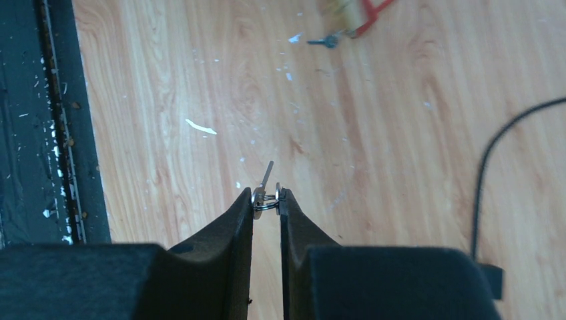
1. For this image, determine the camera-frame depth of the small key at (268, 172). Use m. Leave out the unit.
0.297
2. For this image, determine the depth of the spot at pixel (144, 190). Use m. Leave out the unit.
0.294
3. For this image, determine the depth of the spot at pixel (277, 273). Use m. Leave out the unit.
0.292
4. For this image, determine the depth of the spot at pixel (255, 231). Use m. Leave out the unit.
0.294
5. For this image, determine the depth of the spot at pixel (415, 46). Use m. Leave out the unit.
0.310
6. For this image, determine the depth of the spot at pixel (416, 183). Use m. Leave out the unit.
0.301
